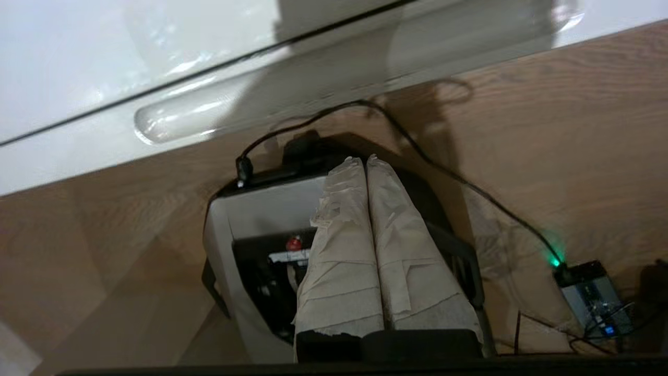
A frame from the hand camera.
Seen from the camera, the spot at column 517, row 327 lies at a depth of 91.7 cm.
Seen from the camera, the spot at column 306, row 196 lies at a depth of 55.2 cm.
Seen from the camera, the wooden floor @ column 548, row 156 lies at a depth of 66.5 cm.
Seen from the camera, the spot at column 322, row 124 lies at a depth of 73.1 cm.
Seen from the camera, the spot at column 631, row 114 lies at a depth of 59.1 cm.
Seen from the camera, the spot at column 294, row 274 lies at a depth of 66.0 cm.
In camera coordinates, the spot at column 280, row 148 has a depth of 79.0 cm.
